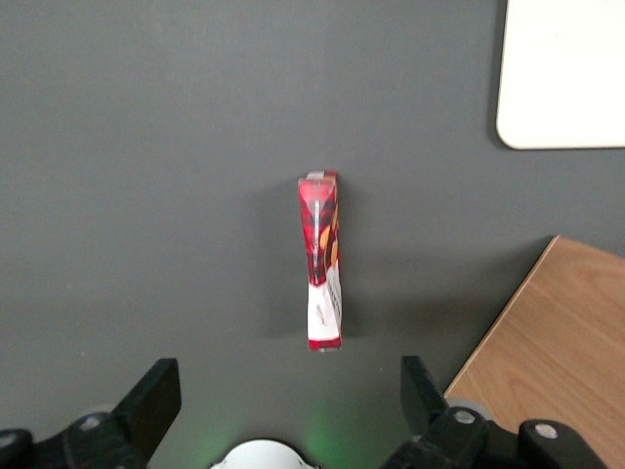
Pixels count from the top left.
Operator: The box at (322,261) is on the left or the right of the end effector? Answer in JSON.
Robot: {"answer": "right"}
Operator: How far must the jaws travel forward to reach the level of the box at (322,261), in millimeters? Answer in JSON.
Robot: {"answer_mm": 271}
